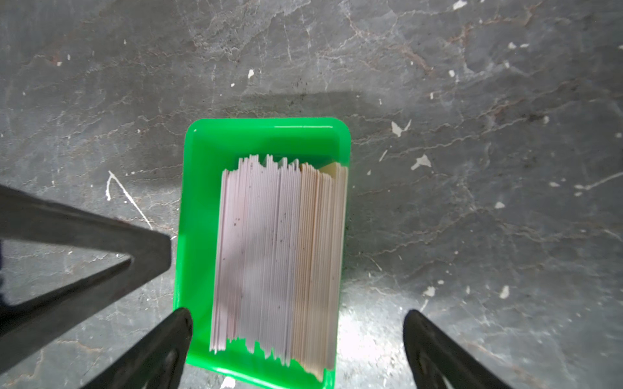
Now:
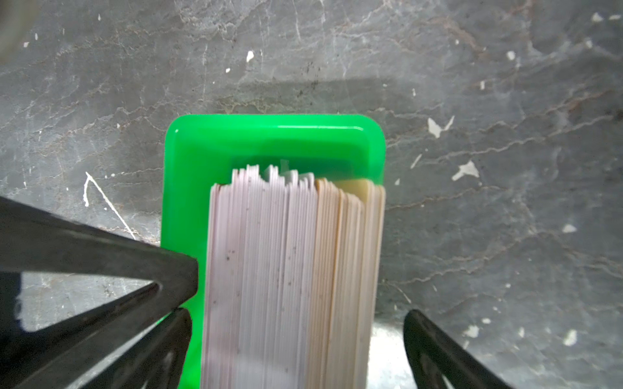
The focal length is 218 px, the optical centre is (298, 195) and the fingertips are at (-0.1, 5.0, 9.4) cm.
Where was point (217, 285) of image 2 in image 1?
[226, 246]
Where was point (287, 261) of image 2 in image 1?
[279, 224]
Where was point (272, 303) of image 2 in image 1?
[268, 256]
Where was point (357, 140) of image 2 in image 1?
[332, 136]
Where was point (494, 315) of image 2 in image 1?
[447, 277]
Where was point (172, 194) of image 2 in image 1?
[189, 183]
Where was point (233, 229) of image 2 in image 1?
[239, 203]
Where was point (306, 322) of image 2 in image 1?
[293, 268]
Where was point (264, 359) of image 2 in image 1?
[261, 299]
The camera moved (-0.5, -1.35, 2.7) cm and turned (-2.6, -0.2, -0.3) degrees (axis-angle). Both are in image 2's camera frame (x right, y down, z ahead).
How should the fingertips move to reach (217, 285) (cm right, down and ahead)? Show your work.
Same point in image 1: (226, 246)
Lens distortion: small
Without the rotation = (226, 246) rotated by (2.6, 0.2, 0.3) degrees = (227, 235)
Parallax in y = 235 − 285 = -50 px
Pixels from centre = 235 − 195 = 40 px
Depth = (focal length × move down − pixels from centre × move ahead) ÷ parallax = (218 × (-1.35) − 40 × 2.7) ÷ (-50) = (-294.3 − 108) ÷ (-50) = -402.3 ÷ (-50) = 8.0 cm
Right of the camera ≈ -3.0 cm
Down from the camera ≈ 3.1 cm
Offset = (right, down, depth) − fingertips = (-3.0, 3.1, 8.0) − (-0.1, 5.0, 9.4) = (-2.9, -1.9, -1.4) cm
Between the fingers? no
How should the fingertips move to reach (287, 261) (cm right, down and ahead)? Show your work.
Same point in image 1: (279, 224)
Lens distortion: small
Without the rotation = (279, 224) rotated by (2.6, 0.2, 0.3) degrees = (280, 214)
Parallax in y = 214 − 261 = -47 px
Pixels from centre = 214 − 195 = 19 px
Depth = (focal length × move down − pixels from centre × move ahead) ÷ parallax = (218 × (-1.35) − 19 × 2.7) ÷ (-47) = (-294.3 − 51.3) ÷ (-47) = -345.6 ÷ (-47) = 7.4 cm
Right of the camera = (x − centre x) × depth ÷ focal length = (287 − 298) × 7.4 ÷ 218 = -0.4 cm
Down from the camera = (y − centre y) × depth ÷ focal length = (261 − 195) × 7.4 ÷ 218 = 2.2 cm
Offset = (right, down, depth) − fingertips = (-0.4, 2.2, 7.4) − (-0.1, 5.0, 9.4) = (-0.3, -2.8, -2.0) cm
Between the fingers? no
